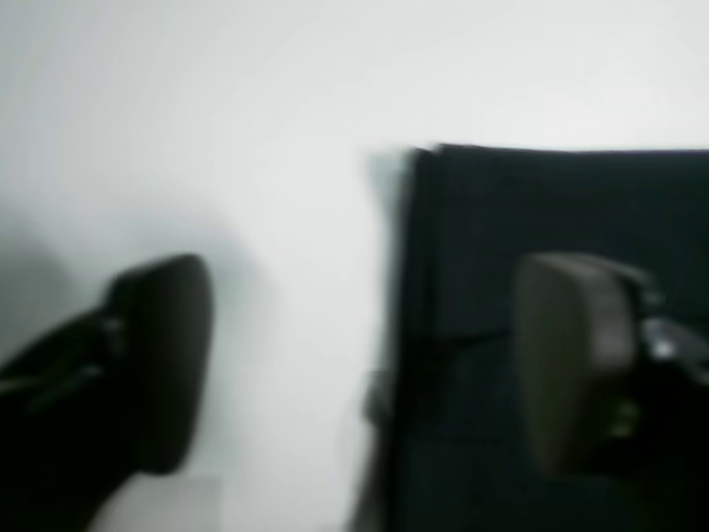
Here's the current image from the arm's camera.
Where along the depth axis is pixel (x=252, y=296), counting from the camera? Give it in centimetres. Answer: 23.5
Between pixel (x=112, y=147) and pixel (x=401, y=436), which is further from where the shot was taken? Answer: pixel (x=112, y=147)
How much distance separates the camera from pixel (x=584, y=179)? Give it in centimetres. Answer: 21.5
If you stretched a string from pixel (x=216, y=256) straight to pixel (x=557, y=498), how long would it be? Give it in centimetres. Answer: 17.7
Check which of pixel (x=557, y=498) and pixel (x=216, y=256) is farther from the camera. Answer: pixel (x=216, y=256)
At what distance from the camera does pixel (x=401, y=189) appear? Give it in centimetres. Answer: 22.8
